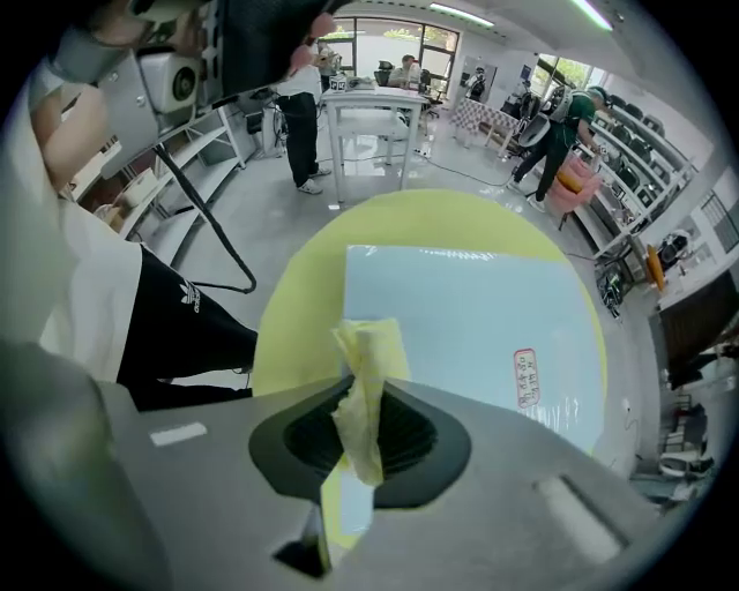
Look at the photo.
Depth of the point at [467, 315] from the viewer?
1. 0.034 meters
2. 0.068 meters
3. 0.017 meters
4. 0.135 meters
4. 0.135 meters
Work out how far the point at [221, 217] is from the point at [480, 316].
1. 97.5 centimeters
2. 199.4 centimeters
2. 199.4 centimeters
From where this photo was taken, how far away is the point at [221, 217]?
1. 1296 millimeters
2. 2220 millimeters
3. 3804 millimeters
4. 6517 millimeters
1. 1296 millimeters
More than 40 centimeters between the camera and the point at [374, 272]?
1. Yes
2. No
2. No
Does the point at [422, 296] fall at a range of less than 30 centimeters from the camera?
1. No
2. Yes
2. Yes
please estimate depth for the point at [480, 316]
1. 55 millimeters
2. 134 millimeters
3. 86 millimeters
2. 134 millimeters
